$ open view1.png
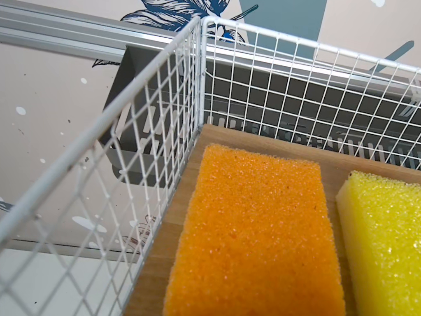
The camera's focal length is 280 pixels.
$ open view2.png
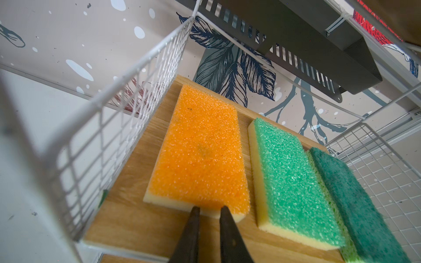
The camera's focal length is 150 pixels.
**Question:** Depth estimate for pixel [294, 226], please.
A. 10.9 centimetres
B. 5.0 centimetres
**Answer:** A

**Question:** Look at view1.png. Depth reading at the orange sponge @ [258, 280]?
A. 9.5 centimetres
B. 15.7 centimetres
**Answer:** A

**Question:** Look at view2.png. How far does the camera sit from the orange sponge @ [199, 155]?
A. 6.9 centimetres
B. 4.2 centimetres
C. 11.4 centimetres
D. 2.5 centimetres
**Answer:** C

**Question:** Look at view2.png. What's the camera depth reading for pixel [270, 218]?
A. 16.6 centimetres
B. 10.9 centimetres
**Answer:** B

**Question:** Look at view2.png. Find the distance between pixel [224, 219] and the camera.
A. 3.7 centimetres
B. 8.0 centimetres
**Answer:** B

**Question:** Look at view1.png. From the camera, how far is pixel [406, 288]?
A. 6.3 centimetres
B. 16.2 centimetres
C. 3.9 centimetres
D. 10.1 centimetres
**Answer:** D

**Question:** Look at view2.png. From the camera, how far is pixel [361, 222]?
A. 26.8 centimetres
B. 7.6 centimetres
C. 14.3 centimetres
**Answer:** C

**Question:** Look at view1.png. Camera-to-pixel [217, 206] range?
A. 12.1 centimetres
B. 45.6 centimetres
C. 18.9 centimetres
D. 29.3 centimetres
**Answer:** A

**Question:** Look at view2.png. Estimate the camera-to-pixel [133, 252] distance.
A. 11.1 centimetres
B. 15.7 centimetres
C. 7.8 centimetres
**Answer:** C

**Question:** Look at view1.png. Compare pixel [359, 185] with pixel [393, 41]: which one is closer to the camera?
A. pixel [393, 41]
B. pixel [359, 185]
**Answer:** B

